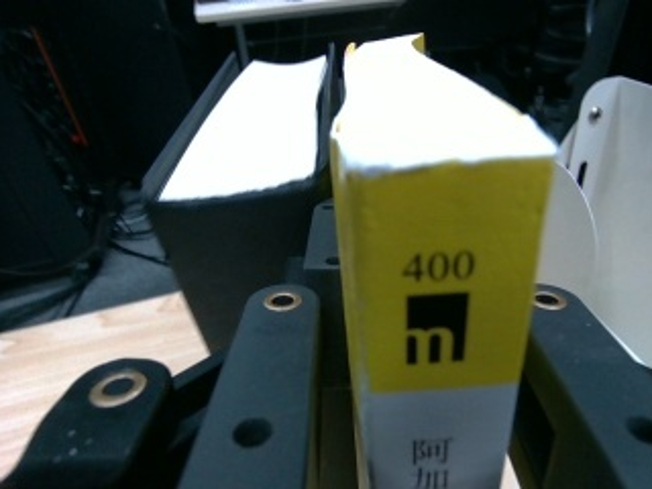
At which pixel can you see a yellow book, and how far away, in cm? <439, 253>, 4.5 cm
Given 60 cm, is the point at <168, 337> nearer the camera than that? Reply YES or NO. YES.
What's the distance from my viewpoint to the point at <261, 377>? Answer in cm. Approximately 6.0 cm.
